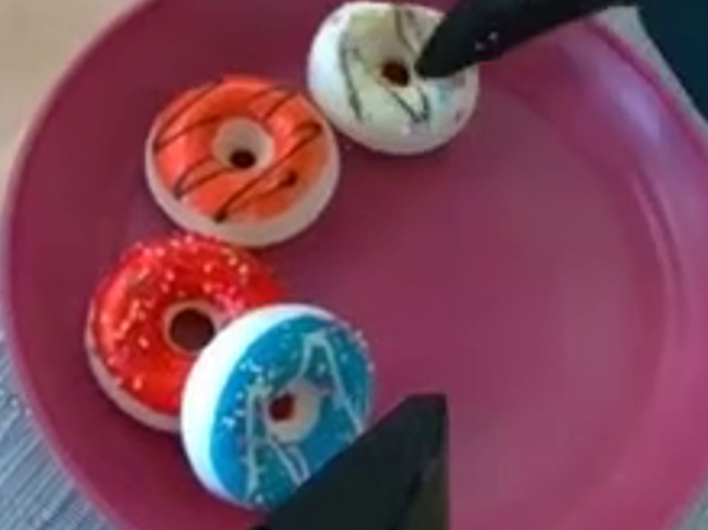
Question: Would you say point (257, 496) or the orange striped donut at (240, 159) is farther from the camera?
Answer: orange striped donut at (240, 159)

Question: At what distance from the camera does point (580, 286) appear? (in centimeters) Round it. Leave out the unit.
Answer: 32

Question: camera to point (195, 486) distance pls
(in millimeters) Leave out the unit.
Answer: 277

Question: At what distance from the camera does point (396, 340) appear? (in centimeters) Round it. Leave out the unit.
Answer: 30

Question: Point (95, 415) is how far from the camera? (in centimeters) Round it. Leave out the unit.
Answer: 28

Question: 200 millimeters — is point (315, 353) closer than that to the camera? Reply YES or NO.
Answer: NO.

